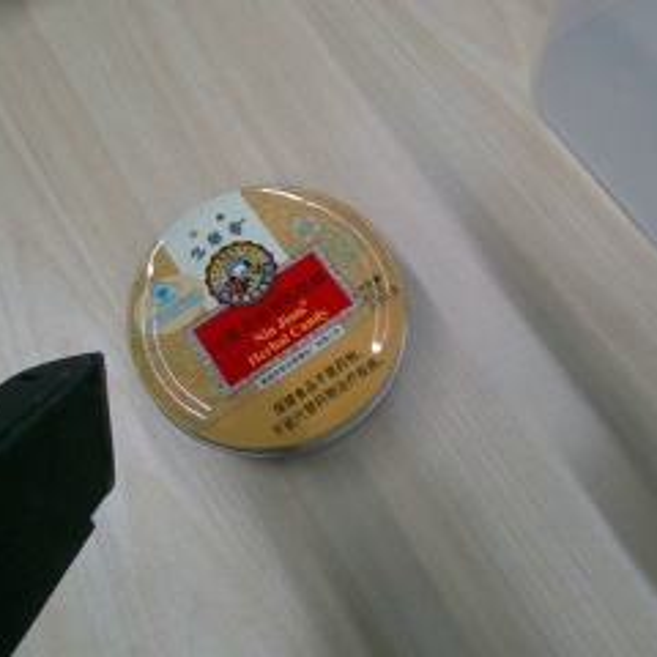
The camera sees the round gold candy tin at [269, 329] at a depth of 14.7 centimetres.
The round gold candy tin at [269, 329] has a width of 6.8 centimetres.
